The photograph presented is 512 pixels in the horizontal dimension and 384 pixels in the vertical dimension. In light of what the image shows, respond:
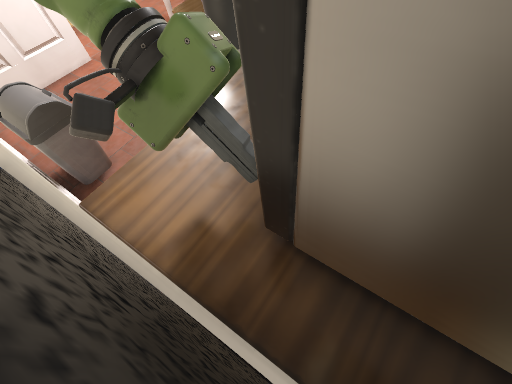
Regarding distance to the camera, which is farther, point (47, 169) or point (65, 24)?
point (65, 24)

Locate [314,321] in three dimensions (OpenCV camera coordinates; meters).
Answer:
(0.048, 0.106, 0.220)

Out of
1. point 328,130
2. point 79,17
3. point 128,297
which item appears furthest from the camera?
point 128,297

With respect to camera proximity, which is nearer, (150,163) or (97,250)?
(150,163)

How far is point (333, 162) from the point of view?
5.05 inches

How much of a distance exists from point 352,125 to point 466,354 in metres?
0.21

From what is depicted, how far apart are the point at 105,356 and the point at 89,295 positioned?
130 millimetres

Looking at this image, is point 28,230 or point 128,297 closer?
point 28,230

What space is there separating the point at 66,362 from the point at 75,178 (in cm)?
170.6

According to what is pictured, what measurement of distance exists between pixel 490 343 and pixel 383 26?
19.8 cm

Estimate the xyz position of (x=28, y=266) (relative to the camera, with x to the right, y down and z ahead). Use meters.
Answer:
(-0.193, 0.063, 0.228)

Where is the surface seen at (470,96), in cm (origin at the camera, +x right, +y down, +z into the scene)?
(6.0, -2.7, 7.5)

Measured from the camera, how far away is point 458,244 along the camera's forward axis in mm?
119

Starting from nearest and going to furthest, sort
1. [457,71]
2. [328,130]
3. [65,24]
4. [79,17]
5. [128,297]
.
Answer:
1. [457,71]
2. [328,130]
3. [79,17]
4. [128,297]
5. [65,24]

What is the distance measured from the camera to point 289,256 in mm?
252

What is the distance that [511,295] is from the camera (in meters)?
0.12

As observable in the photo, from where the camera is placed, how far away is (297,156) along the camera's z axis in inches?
5.82

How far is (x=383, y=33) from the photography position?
0.250 ft

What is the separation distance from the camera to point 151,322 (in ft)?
1.29

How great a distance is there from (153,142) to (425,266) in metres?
0.23

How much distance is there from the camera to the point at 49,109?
1.16 m

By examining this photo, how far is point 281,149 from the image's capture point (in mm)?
147

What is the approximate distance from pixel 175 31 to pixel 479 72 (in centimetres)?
18.2
